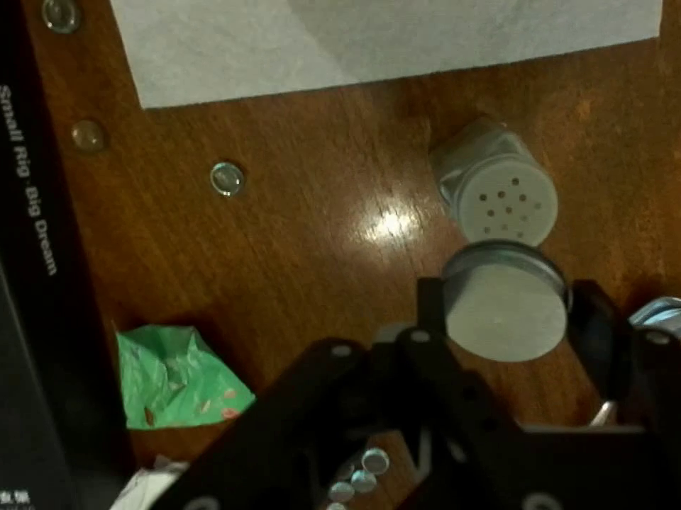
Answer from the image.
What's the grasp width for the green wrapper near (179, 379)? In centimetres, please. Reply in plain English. The span of the green wrapper near (179, 379) from edge to edge is 7.3 centimetres.
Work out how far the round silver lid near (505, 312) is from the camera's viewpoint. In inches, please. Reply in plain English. The round silver lid near (505, 312) is at a depth of 6.4 inches.
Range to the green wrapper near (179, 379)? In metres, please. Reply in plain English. The z-distance from the camera to the green wrapper near (179, 379) is 0.318 metres.
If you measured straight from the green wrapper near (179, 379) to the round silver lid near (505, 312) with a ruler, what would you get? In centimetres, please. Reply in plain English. The estimated distance from the round silver lid near (505, 312) to the green wrapper near (179, 379) is 23.8 centimetres.
